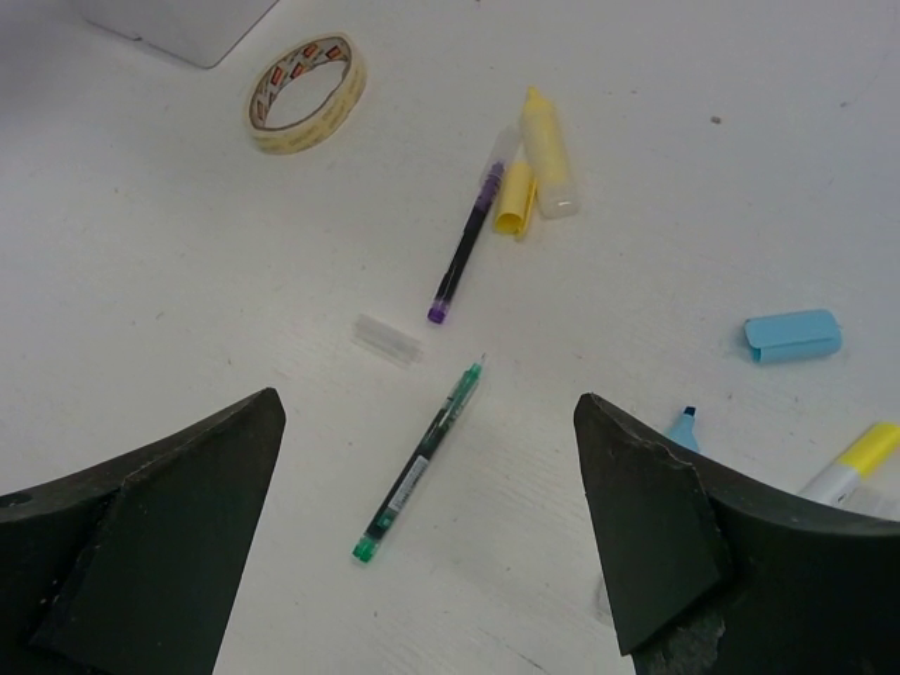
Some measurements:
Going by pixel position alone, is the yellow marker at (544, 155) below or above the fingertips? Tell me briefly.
In the photo, the yellow marker at (544, 155) is above the fingertips.
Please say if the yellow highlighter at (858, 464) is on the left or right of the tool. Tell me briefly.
The answer is right.
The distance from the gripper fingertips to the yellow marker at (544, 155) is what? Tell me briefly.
Roughly 9 inches.
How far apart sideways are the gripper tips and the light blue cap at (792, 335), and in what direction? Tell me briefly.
7 inches right, more or less.
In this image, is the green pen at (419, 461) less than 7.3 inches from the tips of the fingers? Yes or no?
Yes.
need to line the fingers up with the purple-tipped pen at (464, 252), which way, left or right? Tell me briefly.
For the purple-tipped pen at (464, 252), it's right.
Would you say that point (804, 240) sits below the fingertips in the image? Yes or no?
No.
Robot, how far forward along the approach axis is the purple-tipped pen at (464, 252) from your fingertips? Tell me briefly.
Around 7 inches to go.
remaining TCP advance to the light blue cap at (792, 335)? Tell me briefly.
About 4 inches.
